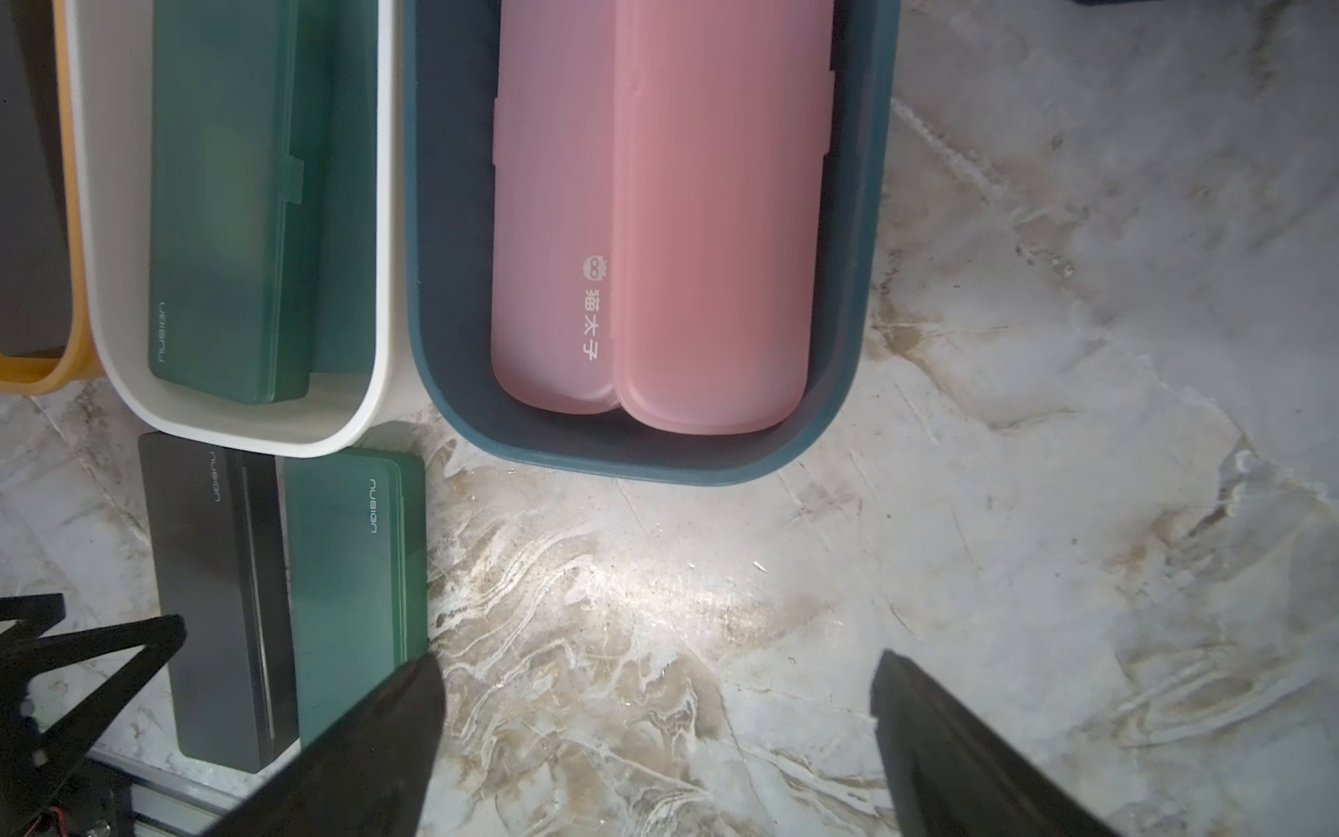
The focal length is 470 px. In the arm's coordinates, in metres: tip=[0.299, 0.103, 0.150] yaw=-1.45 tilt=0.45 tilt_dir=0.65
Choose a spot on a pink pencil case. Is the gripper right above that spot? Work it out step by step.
Pink pencil case: pixel (713, 102)
Spot straight below the gripper: (730, 503)
Offset right in the picture ~ -0.002 m
Offset up in the picture ~ 0.144 m
Picture right, in the arm's axes = (cos(yaw), sin(yaw)) = (cos(-1.45), sin(-1.45)) = (0.121, -0.993)
Picture up, in the arm's axes = (-sin(yaw), cos(yaw)) = (0.993, 0.121)
Move = offset right * picture right + offset up * picture up = -0.002 * (0.121, -0.993) + 0.144 * (0.993, 0.121) = (0.143, 0.019) m
Target = tip + move = (0.299, 0.103) + (0.143, 0.019) = (0.442, 0.122) m
Length of the move = sqrt(0.143**2 + 0.019**2) = 0.144 m
Lined up (within 0.02 m)? 0.144 >= 0.02, so no
